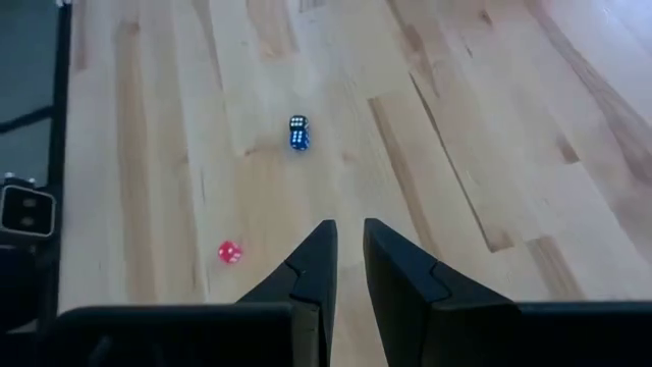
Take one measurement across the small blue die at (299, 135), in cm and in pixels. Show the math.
Physical size ≈ 3.0 cm
Endpoints: (299, 115), (299, 150)
Apparent size = 150 − 115 = 35 px
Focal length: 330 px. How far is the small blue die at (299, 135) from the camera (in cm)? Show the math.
Depth = focal length × physical size ÷ apparent size = 330 × 3.0 ÷ 35 = 28.3 cm
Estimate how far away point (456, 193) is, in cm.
25.6
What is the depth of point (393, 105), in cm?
29.2
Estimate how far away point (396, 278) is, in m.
0.073
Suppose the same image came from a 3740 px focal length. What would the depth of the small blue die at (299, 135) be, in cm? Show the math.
Depth = focal length × physical size ÷ apparent size = 3740 × 3.0 ÷ 35 = 320.6 cm
